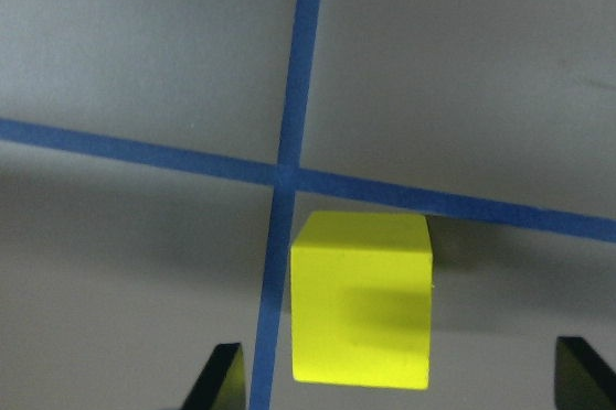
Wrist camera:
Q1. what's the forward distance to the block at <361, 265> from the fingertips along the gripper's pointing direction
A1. 0.01 metres.

